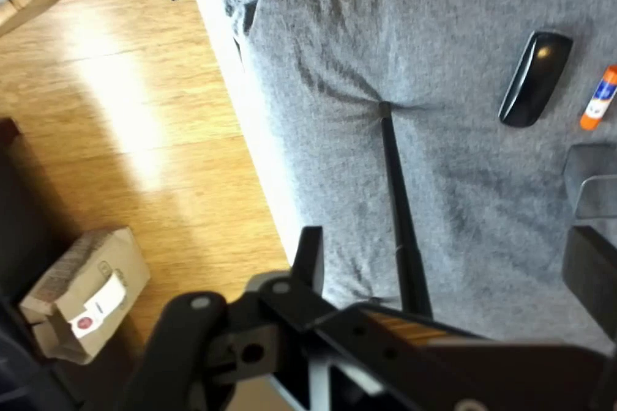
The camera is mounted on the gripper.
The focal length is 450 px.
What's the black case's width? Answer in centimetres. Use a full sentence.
In reality, the black case is 7cm wide.

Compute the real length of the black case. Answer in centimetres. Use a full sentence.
The real-world length of the black case comes to approximately 15cm.

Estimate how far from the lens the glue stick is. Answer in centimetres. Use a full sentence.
The glue stick has a depth from the camera of 70cm.

